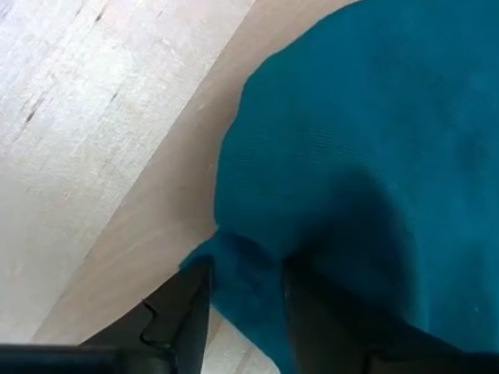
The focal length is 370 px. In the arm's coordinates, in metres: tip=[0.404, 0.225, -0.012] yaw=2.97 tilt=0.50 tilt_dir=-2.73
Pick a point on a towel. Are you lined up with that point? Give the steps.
Towel: at (243, 299)
Where the gripper would land: (243, 273)
Error right in the picture: about -0.005 m
Error up in the picture: about -0.005 m
Picture right, in the arm's axes = (cos(yaw), sin(yaw)) = (cos(2.97), sin(2.97)) = (-0.985, 0.171)
Picture up, in the arm's axes = (-sin(yaw), cos(yaw)) = (-0.171, -0.985)
Move = error right * picture right + error up * picture up = -0.005 * (-0.985, 0.171) + (-0.005) * (-0.171, -0.985) = (0.006, 0.004) m
Goal = tip + move = (0.404, 0.225) + (0.006, 0.004) = (0.410, 0.229) m
Distance to move = sqrt(0.006^2 + 0.004^2) = 0.007 m
Lined up (within 0.02 m)? 0.007 < 0.02, so yes
